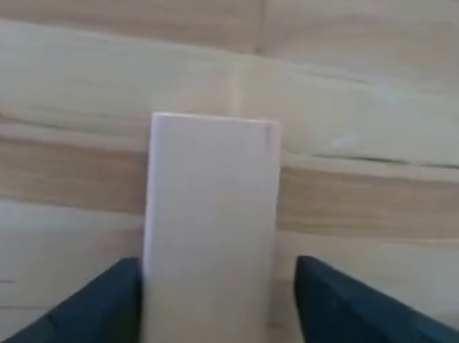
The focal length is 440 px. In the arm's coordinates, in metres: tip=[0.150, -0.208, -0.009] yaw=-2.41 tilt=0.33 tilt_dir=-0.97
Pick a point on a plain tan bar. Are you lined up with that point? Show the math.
Plain tan bar: at (212, 213)
Where the gripper would land: (224, 274)
Offset right in the picture ≈ -0.004 m
Offset up in the picture ≈ 0.015 m
Picture right, in the arm's axes = (cos(yaw), sin(yaw)) = (cos(-2.41), sin(-2.41)) = (-0.744, -0.668)
Picture up, in the arm's axes = (-sin(yaw), cos(yaw)) = (0.668, -0.744)
Move = offset right · picture right + offset up · picture up = -0.004 · (-0.744, -0.668) + 0.015 · (0.668, -0.744) = (0.013, -0.008) m
New position = tip + move = (0.150, -0.208) + (0.013, -0.008) = (0.163, -0.216) m
Distance to move = √(0.013² + (-0.008)²) = 0.015 m
Lined up (within 0.02 m)? 0.015 < 0.02, so yes
